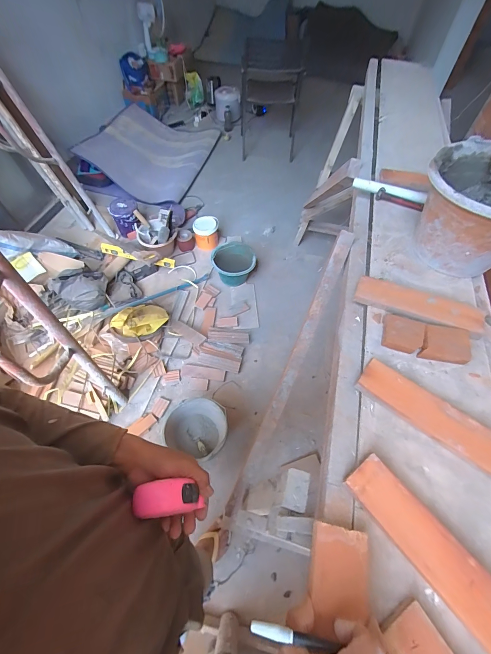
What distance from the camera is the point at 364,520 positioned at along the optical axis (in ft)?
1.243

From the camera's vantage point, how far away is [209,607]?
1053mm

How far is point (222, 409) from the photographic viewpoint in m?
1.259

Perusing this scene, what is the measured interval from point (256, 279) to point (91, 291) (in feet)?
3.458

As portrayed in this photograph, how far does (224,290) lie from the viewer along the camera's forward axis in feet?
5.956

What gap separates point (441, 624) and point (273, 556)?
3.258ft

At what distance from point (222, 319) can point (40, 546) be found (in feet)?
4.958

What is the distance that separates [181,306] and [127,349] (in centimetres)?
39.0

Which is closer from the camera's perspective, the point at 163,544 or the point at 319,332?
the point at 163,544

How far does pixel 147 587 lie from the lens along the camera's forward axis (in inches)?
11.53

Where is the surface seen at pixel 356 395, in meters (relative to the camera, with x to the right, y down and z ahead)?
(0.181, 0.112, 0.482)

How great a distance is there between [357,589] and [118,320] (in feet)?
4.288

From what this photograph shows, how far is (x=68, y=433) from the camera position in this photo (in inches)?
15.36

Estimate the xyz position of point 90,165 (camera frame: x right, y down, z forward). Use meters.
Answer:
(-1.113, -1.161, 2.113)

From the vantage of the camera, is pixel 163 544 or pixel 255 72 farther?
pixel 255 72

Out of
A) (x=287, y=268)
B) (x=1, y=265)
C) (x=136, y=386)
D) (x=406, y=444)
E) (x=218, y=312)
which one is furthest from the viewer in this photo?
(x=287, y=268)

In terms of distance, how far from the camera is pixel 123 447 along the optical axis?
1.350 feet

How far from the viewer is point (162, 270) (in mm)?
1903

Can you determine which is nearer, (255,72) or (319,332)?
(319,332)

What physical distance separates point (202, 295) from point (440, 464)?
1.534 metres

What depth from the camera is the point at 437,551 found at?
341 millimetres

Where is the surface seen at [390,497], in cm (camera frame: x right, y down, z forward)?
(18.3, 21.6, 37.2)

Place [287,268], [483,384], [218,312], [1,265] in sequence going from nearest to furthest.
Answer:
[483,384] < [1,265] < [218,312] < [287,268]
